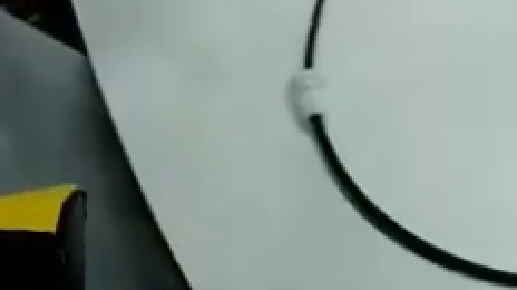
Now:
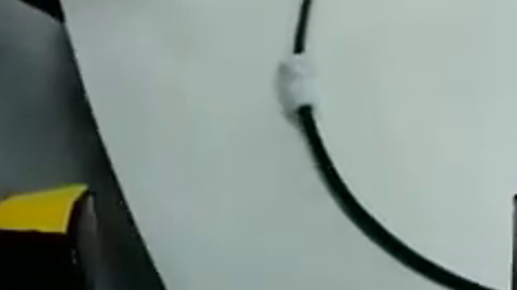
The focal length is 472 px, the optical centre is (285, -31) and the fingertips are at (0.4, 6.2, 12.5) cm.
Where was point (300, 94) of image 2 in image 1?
[311, 105]
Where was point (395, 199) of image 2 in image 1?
[405, 197]
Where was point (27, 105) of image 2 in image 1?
[57, 130]
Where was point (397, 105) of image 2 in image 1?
[403, 111]
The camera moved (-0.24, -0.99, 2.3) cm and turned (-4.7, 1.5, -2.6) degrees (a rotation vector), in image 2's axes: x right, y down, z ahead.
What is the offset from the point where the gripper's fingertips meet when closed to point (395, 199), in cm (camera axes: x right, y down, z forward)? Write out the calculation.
Match in image 1: (405, 197)
Lens distortion: noticeable, but triangulation still works here
Without the rotation = (405, 197) rotated by (4.7, -1.5, 2.6) degrees = (379, 154)
Disparity in y = 154 - 199 = -45 px
Pixels from centre = 154 - (-31) = 185 px
Depth = (focal length * move down - pixels from centre * move ahead) / disparity = (472 * (-0.99) - 185 * 2.3) / (-45) = (-467.28 - 425.5) / (-45) = -892.78 / (-45) = 19.8 cm
Right of the camera ≈ 5.1 cm
Down from the camera ≈ 10.7 cm
From the fingertips = (right, down, depth) - fingertips = (5.1, 10.7, 19.8) - (0.4, 6.2, 12.5) = (4.7, 4.5, 7.3) cm
Between the fingers? no
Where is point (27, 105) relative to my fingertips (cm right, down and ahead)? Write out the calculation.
Match in image 1: (57, 130)
Lens distortion: noticeable, but triangulation still works here
Without the rotation = (57, 130) rotated by (4.7, -1.5, 2.6) degrees = (41, 79)
Disparity in y = 79 - 105 = -26 px
Pixels from centre = 79 - (-31) = 110 px
Depth = (focal length * move down - pixels from centre * move ahead) / disparity = (472 * (-0.99) - 110 * 2.3) / (-26) = (-467.28 - 253) / (-26) = -720.28 / (-26) = 27.7 cm
Right of the camera ≈ -17.6 cm
Down from the camera ≈ 9.3 cm
From the fingertips = (right, down, depth) - fingertips = (-17.6, 9.3, 27.7) - (0.4, 6.2, 12.5) = (-18.0, 3.1, 15.2) cm
Between the fingers? no
